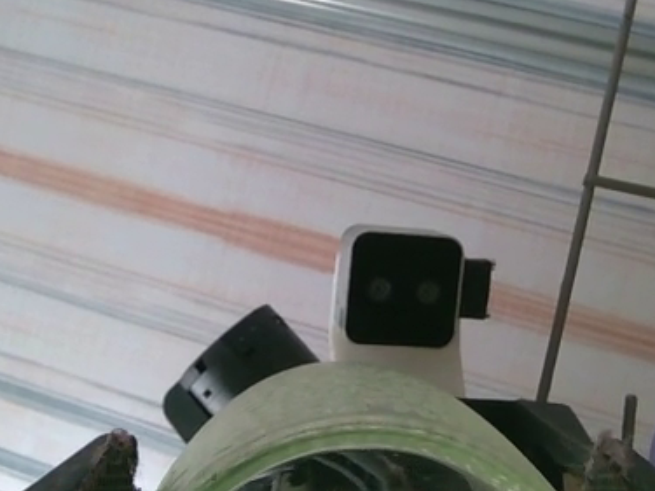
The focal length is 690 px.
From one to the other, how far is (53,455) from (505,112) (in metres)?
0.57

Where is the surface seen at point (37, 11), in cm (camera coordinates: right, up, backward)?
(-31.0, 25.1, -74.4)

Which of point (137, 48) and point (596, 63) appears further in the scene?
point (137, 48)

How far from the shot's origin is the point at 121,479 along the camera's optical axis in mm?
89

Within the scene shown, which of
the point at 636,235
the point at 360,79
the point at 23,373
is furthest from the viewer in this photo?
the point at 23,373

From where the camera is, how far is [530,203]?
25.29 inches

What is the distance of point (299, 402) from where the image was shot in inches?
3.82

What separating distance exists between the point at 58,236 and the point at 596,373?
1.814 feet

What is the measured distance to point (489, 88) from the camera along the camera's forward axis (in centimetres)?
65.3

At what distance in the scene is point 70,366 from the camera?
718mm

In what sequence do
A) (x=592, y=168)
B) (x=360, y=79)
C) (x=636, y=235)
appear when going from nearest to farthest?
(x=592, y=168)
(x=636, y=235)
(x=360, y=79)

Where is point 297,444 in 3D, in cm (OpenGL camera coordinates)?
(-0.3, -2.4, -8.2)

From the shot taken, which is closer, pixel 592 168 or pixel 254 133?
pixel 592 168

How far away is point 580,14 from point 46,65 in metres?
0.54

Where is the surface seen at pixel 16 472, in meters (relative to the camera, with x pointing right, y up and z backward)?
(-0.321, -0.235, -0.721)

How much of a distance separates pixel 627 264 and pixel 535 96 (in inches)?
7.04

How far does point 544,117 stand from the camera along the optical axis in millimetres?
643

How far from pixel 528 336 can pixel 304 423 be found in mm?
587

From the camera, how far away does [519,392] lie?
2.089ft

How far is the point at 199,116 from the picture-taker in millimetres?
707

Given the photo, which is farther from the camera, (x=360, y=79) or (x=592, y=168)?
(x=360, y=79)

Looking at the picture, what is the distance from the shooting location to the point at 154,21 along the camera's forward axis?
2.361 feet

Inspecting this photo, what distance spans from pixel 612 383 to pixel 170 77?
527 millimetres
